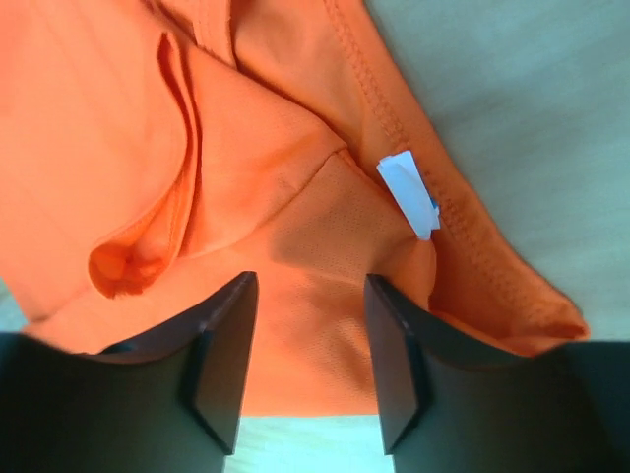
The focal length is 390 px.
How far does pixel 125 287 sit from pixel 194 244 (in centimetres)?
7.4

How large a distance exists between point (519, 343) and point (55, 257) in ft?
1.183

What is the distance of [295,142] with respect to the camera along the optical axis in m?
0.131

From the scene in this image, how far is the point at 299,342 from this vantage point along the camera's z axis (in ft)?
0.512

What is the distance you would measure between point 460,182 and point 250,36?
0.277 ft

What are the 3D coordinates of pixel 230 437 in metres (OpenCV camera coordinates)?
(-0.024, 0.056, 0.107)

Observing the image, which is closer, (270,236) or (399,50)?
(399,50)

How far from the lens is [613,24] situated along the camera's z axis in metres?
0.086

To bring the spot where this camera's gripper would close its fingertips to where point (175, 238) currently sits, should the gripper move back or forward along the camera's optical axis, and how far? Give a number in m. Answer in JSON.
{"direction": "forward", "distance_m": 0.035}

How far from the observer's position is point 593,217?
10.2cm

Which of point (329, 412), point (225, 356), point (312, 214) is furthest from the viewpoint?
point (329, 412)

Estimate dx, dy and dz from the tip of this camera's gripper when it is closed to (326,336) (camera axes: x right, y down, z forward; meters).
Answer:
(0.007, 0.021, 0.001)

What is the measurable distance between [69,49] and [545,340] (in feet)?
0.784

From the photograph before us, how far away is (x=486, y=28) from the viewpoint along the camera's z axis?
3.91 inches

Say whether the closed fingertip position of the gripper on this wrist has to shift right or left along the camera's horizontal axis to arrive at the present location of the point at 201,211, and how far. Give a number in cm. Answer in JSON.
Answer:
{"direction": "left", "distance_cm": 4.8}

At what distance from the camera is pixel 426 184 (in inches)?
4.63

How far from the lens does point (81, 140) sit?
0.730 feet

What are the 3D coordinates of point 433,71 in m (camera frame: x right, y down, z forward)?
(0.034, -0.047, 0.111)

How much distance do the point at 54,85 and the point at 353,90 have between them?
0.189 m

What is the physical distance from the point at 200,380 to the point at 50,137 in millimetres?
238

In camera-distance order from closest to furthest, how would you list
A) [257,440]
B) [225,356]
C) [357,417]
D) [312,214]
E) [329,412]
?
[225,356]
[312,214]
[329,412]
[357,417]
[257,440]

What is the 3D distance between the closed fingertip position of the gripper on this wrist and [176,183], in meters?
0.076

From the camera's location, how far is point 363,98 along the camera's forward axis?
4.68 inches

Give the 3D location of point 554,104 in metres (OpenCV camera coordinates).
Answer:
(0.061, -0.033, 0.097)

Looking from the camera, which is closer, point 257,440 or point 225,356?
point 225,356

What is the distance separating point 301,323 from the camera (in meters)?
0.155

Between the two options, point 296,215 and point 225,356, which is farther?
point 296,215
